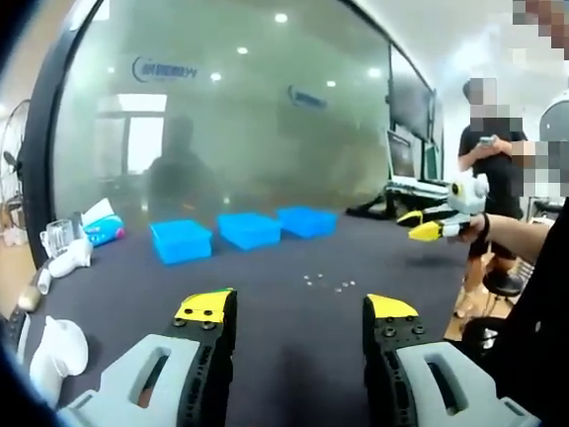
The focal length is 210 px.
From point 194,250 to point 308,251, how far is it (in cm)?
25.5

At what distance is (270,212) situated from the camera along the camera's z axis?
0.853 metres

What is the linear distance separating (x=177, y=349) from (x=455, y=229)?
397mm

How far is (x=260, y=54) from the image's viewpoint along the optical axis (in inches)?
26.58

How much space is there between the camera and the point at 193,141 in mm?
619

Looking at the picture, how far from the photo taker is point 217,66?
1.956 feet

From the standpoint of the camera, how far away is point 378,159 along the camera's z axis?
1297 mm

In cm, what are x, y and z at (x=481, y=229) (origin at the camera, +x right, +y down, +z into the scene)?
(37.8, 3.6, 27.1)

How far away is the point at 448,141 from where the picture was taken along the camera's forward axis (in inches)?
78.04

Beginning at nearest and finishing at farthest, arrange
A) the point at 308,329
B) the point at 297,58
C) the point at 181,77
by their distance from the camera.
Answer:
the point at 308,329 → the point at 181,77 → the point at 297,58

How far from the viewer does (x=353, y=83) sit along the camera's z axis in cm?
102.9

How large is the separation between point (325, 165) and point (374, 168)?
0.488 metres

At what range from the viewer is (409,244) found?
1.630 ft

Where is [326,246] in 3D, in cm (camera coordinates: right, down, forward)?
(10.3, 8.3, 51.1)

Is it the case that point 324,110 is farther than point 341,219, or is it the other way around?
point 324,110

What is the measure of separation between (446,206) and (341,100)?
2.904 ft

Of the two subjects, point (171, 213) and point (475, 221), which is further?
point (171, 213)

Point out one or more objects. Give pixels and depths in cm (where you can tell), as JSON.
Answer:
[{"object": "black sleeve", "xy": [563, 303]}, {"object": "dark counter", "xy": [296, 275], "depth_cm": 36.3}]
